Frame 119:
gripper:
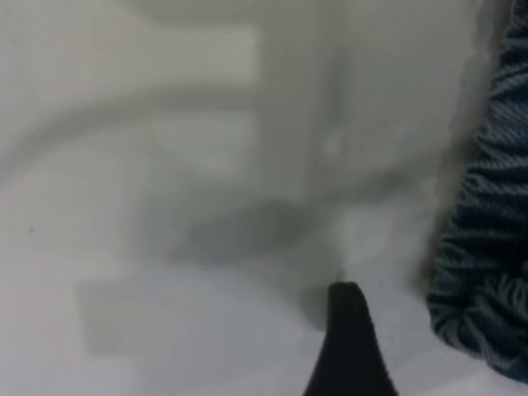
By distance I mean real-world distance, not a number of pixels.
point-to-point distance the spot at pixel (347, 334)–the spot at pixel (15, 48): 0.136 meters
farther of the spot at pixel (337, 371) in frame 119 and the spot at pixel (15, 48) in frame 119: The spot at pixel (15, 48) in frame 119
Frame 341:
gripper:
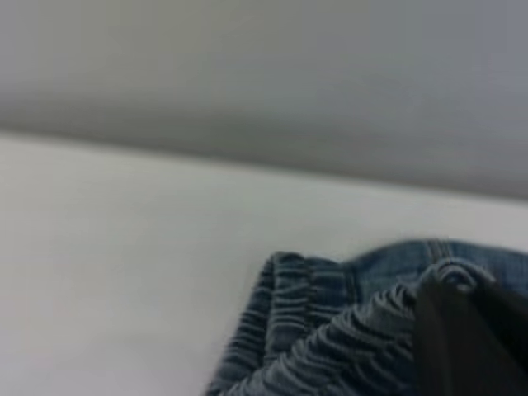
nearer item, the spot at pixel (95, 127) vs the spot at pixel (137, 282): The spot at pixel (137, 282)
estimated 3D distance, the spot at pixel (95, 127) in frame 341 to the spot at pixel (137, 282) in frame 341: 0.178 meters
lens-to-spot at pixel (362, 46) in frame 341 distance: 0.386 meters
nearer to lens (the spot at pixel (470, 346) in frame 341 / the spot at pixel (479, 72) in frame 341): The spot at pixel (470, 346) in frame 341
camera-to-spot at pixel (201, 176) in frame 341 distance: 0.437 meters
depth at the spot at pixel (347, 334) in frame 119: 0.100 meters
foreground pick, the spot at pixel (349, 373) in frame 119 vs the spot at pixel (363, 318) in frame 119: The spot at pixel (349, 373) in frame 119
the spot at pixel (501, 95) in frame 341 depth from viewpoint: 0.410 meters
